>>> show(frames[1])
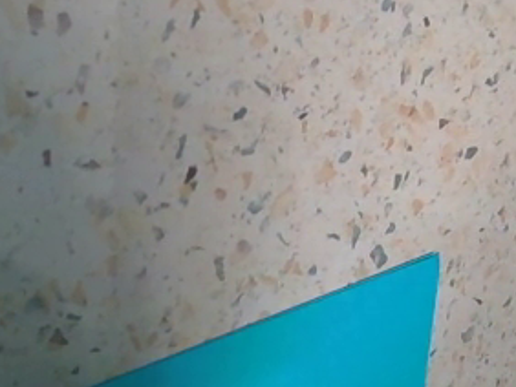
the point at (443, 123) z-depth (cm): 12.7
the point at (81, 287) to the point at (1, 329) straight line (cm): 1.1
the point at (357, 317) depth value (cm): 12.2
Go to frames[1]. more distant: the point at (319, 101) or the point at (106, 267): point at (319, 101)
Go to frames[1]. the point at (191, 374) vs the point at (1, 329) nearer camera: point at (1, 329)
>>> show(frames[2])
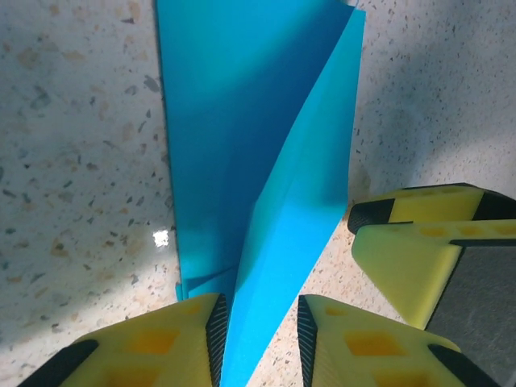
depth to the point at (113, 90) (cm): 8.2
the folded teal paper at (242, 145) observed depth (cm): 11.4
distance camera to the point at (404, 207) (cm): 16.0
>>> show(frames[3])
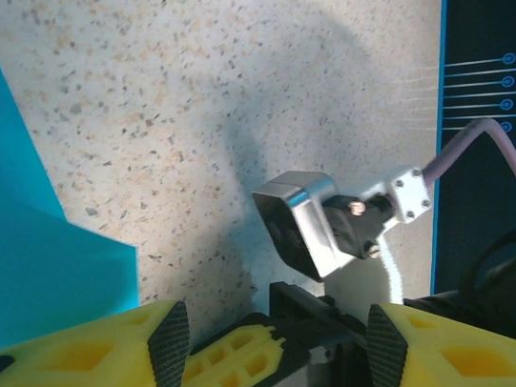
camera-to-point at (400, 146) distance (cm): 42.1
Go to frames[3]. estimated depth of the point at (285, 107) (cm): 22.4
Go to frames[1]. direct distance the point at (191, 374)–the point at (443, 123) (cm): 6.2
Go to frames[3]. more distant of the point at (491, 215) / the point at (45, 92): point at (491, 215)
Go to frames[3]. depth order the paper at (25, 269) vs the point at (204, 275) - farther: point at (204, 275)
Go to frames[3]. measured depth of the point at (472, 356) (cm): 6.7
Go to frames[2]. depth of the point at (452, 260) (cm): 10.2
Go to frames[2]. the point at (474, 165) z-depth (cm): 28.5
